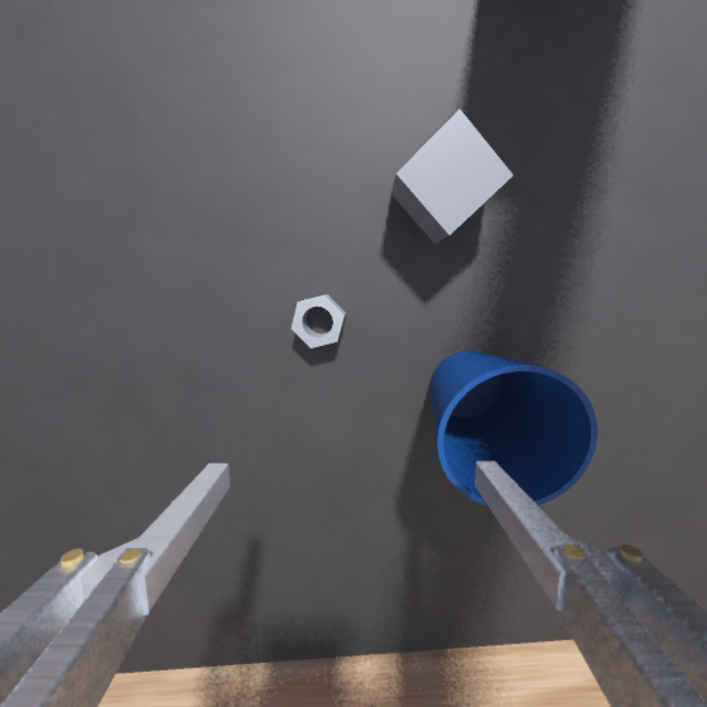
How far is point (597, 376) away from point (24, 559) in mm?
494

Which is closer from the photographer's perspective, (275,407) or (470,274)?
(470,274)

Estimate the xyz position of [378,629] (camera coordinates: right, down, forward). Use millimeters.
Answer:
(22, 241, 299)

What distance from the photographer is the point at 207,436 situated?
0.267m

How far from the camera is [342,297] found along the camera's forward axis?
0.240m

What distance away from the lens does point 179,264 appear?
0.789 feet

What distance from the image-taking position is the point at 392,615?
0.295 meters

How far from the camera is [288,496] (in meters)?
0.275

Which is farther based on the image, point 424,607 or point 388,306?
point 424,607

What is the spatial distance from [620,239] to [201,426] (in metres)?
0.324

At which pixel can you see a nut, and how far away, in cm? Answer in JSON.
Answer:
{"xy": [307, 331], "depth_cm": 23.4}

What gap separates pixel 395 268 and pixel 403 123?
89 mm

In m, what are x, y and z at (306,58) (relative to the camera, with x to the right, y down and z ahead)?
(-0.029, -0.182, 0.211)

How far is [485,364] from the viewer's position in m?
0.176

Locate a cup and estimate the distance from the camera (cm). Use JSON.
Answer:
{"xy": [510, 423], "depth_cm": 22.3}

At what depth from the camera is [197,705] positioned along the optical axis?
30.0 centimetres

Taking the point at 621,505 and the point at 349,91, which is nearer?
the point at 349,91

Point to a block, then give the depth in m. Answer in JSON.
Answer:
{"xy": [450, 178], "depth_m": 0.182}

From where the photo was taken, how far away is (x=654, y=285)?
230 mm

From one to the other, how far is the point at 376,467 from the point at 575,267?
20.0 centimetres
